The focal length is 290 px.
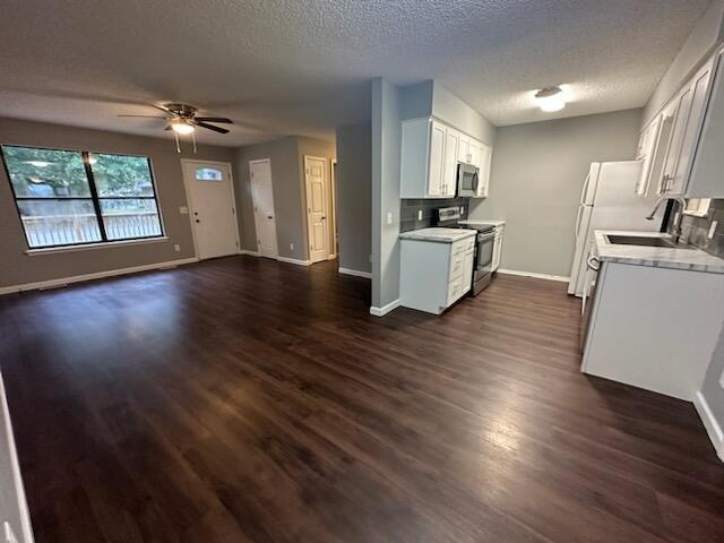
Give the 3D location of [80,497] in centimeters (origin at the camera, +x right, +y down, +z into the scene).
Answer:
(-138, 110, 141)

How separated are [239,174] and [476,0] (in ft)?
21.0

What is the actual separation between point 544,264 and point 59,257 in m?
8.07

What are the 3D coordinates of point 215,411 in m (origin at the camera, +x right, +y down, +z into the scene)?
(-1.01, 0.96, 1.98)

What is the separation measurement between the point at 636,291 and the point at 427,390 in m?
1.67

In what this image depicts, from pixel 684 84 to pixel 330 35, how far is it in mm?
2702

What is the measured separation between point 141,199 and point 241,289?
10.0 ft

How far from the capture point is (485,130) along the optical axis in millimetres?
4574

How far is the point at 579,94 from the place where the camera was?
11.1ft

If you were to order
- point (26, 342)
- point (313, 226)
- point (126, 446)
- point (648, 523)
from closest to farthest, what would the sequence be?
point (648, 523)
point (126, 446)
point (26, 342)
point (313, 226)

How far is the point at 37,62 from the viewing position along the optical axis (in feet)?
8.07

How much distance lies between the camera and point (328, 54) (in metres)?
2.42

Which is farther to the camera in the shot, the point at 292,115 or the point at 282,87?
the point at 292,115

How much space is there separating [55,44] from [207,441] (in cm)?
312

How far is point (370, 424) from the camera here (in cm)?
185

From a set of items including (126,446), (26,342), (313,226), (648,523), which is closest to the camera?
(648,523)

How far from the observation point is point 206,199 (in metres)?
6.55

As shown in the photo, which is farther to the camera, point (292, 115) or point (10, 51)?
point (292, 115)

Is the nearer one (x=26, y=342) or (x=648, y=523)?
(x=648, y=523)

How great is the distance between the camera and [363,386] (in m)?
2.22

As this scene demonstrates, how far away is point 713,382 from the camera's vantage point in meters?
1.82

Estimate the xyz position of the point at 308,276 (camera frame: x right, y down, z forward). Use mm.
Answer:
(-991, 94, 5320)

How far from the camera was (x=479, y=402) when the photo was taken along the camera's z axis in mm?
2043
